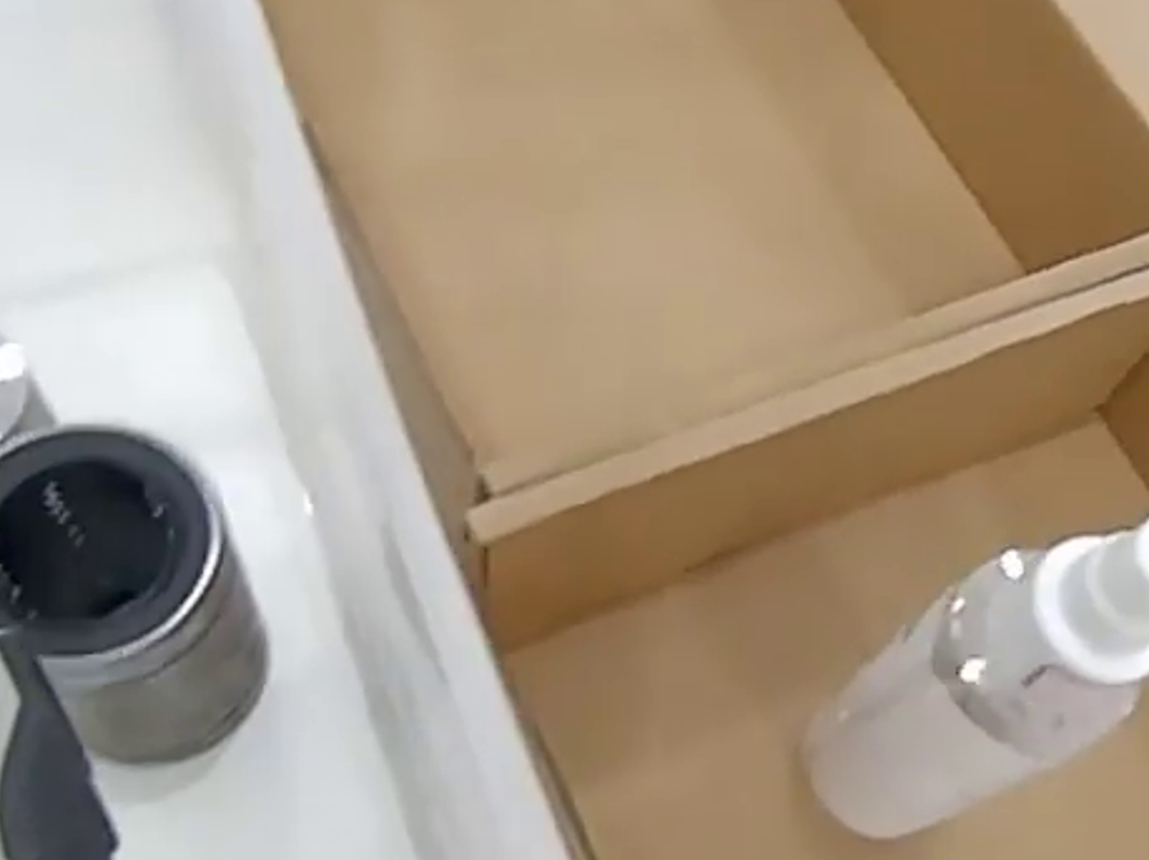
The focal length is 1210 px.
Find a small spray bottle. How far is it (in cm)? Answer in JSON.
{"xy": [1029, 655], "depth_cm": 20.5}
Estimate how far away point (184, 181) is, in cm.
31.1
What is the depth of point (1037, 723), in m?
0.215
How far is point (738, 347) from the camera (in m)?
0.348
